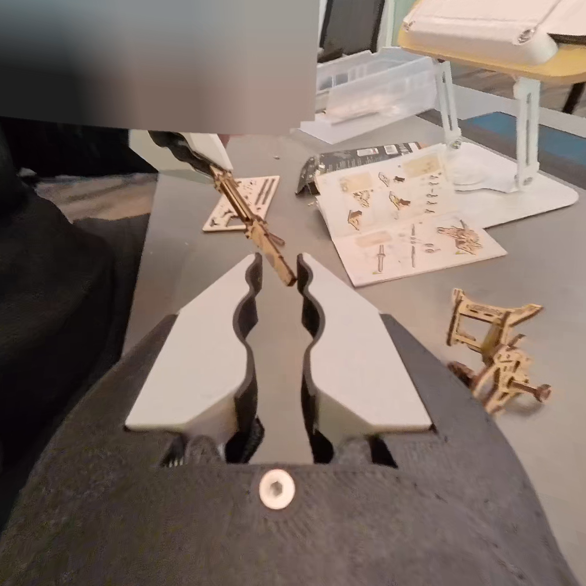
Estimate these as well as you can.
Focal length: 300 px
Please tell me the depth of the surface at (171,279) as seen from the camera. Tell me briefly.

It's about 14.7 inches away.

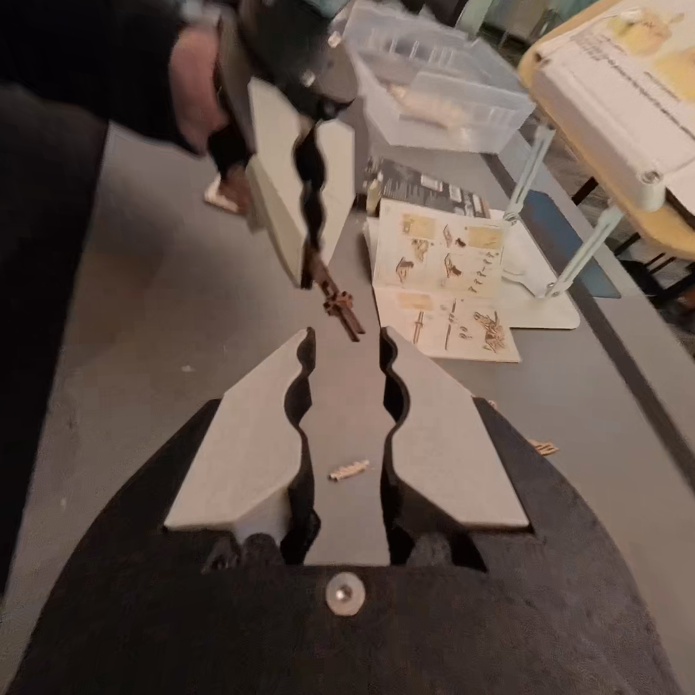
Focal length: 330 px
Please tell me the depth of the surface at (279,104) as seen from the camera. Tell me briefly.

It's about 7.0 inches away.

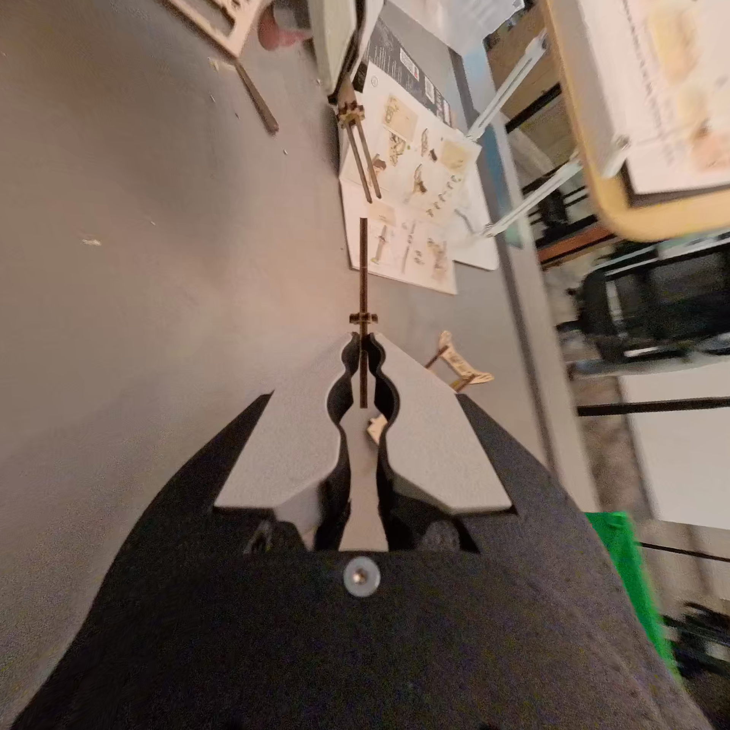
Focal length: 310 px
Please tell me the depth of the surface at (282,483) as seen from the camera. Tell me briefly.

It's about 2.7 inches away.

